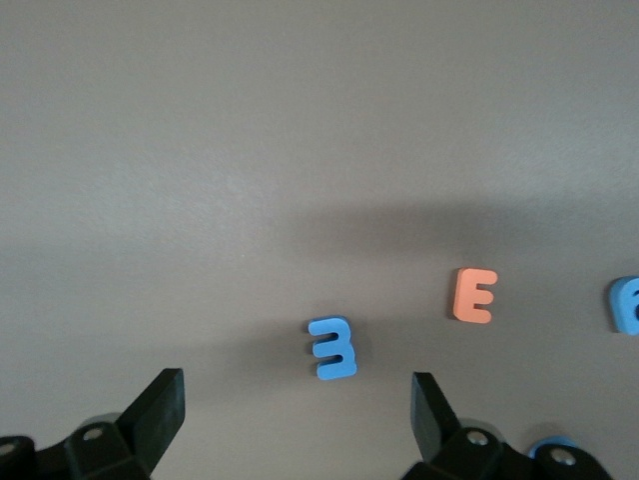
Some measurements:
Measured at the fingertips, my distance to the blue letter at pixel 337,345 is 2.8 in.
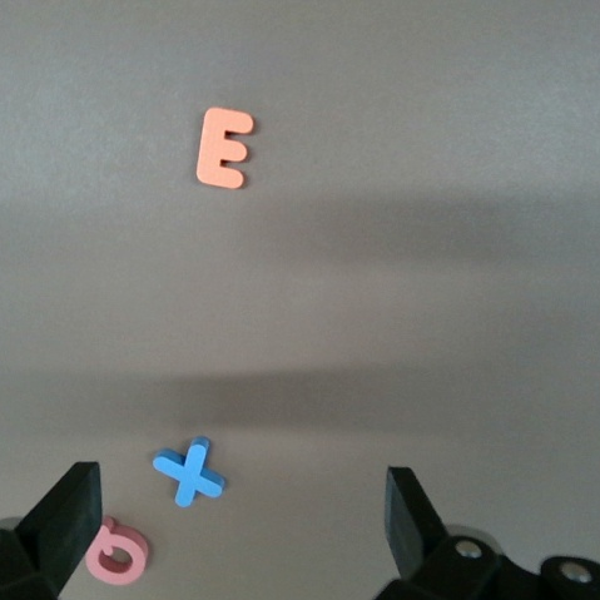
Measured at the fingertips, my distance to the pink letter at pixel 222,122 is 5.7 in.
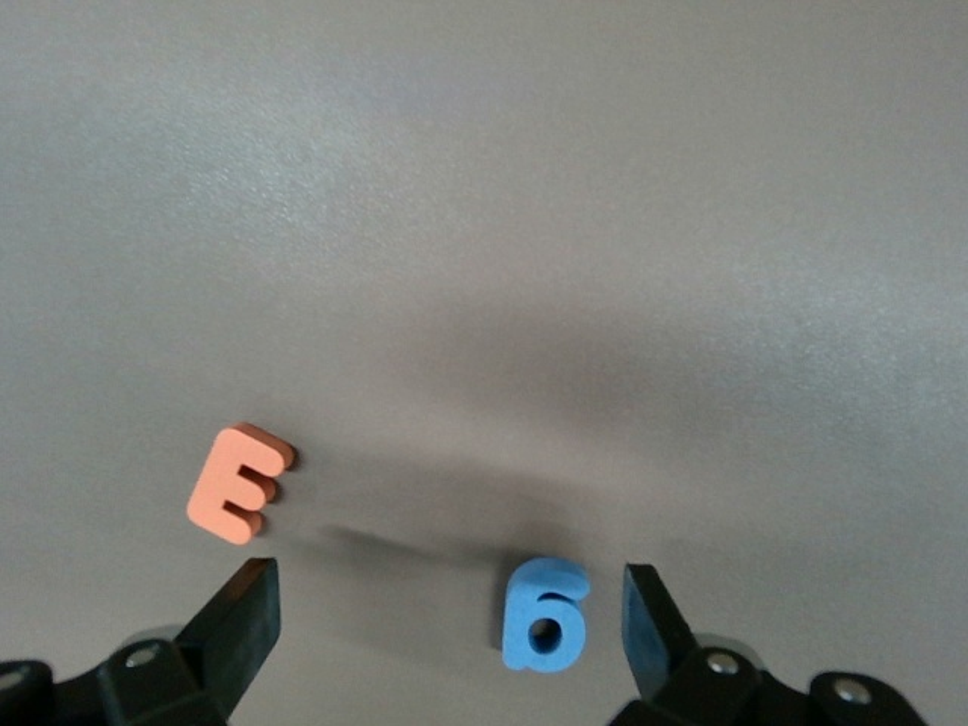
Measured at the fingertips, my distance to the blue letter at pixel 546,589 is 1.1 in.
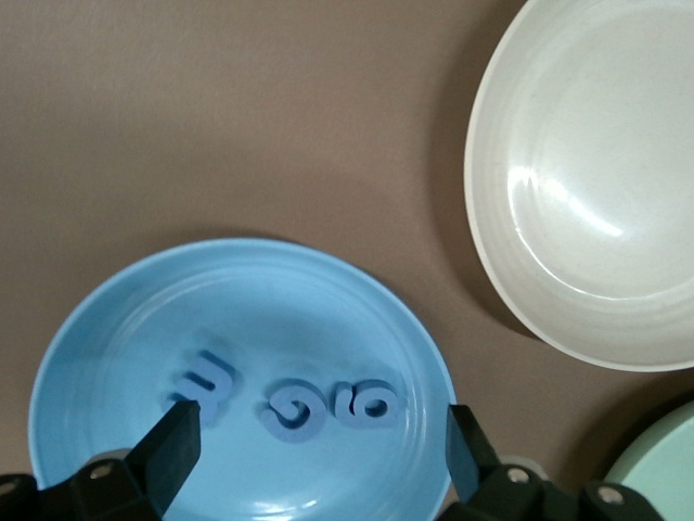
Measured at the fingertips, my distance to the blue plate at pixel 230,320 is 2.8 in.
